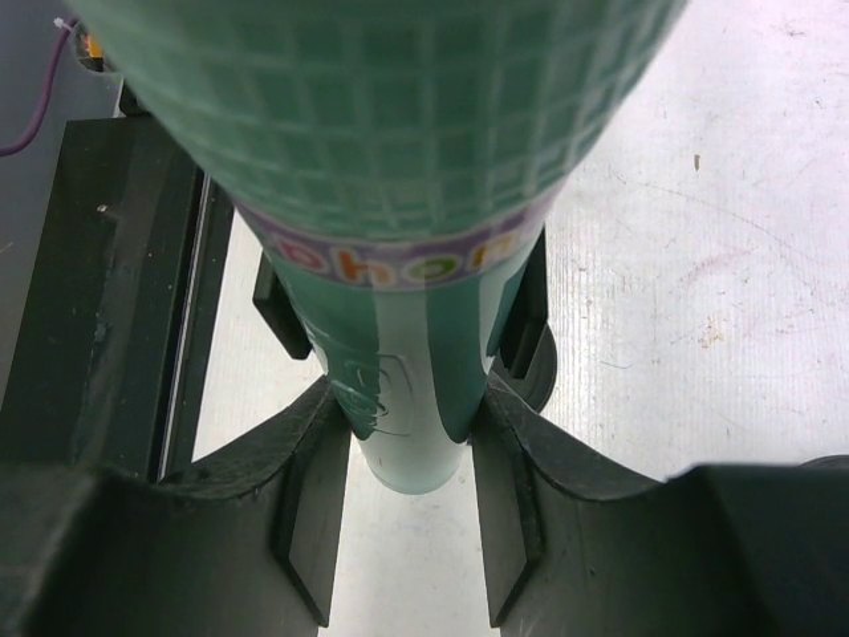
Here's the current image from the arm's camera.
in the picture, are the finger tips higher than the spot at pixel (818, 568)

yes

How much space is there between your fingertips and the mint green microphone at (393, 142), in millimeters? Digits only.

109

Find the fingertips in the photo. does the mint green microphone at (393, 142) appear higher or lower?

higher

